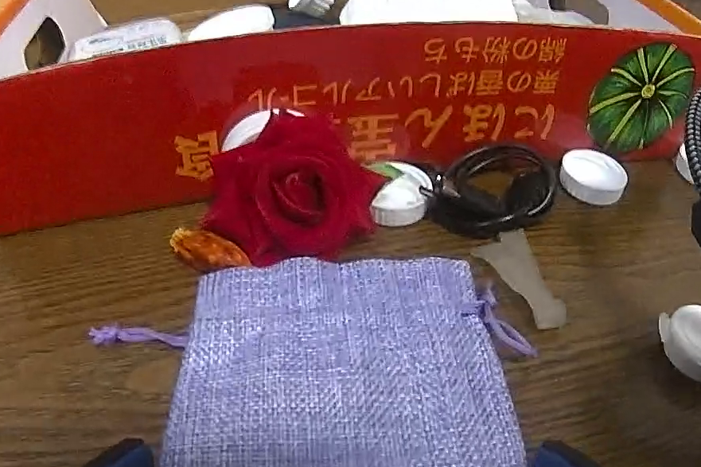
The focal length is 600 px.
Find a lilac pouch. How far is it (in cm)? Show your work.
Pixel: (348, 429)
Endpoints: (162, 440), (523, 443)
Size in the image = sqrt((523 - 162)^2 + (443 - 440)^2) = 361 px
Actual size ≈ 9.7 cm
Distance from the camera = focal length * actual size / size in the image = 600 * 9.7 / 361 = 16.1 cm
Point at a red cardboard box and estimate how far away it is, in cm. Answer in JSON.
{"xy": [461, 75], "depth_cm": 21.1}
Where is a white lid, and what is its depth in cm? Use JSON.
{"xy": [698, 341], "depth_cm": 16.8}
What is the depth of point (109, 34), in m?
0.265
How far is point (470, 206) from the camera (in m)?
0.210
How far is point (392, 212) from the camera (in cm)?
21.8
